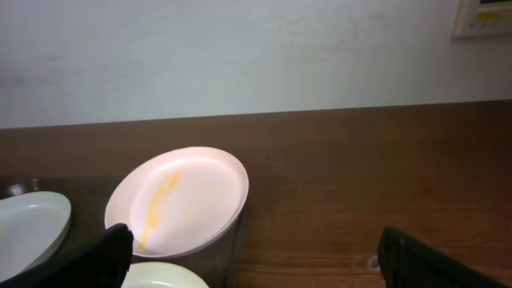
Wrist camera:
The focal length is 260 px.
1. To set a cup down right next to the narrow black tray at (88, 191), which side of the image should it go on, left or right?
left
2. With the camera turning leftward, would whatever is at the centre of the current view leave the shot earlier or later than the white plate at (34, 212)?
earlier
